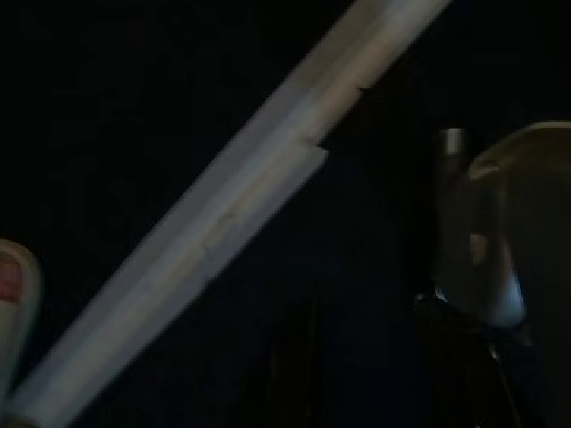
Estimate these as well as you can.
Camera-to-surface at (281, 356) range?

Roughly 8.3 centimetres.

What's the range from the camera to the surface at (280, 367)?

Roughly 8.2 centimetres.

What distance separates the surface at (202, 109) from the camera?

Roughly 59.9 centimetres.

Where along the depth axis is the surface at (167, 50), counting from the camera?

Roughly 58.6 centimetres.

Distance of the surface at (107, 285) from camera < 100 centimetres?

Yes.

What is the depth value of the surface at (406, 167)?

Roughly 59.8 centimetres.

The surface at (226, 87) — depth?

Roughly 59.3 centimetres.

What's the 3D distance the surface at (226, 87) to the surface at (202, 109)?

Roughly 3.1 centimetres.

